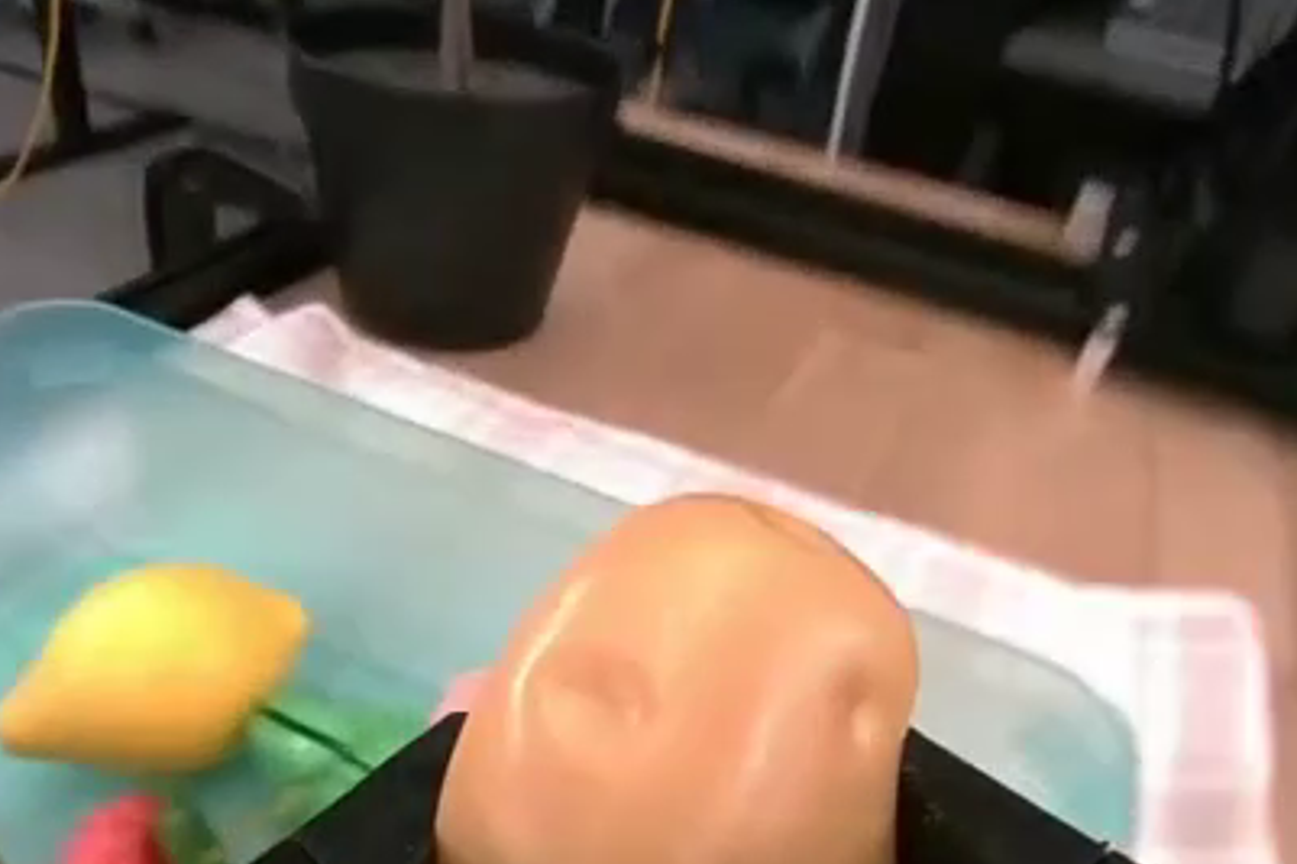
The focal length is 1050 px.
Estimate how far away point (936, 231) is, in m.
0.524
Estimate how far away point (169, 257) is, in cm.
43.4
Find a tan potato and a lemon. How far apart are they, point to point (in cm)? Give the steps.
Tan potato: at (671, 781), depth ≈ 7.8 cm
Lemon: at (166, 655), depth ≈ 20.7 cm
Offset across the image ≈ 8.7 cm
Depth offset = 20.7 - 7.8 = 12.9 cm
Total distance = √(offset across the image² + depth offset²) = √(8.7² + 12.9²) = 15.6 cm
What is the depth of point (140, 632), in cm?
20.7
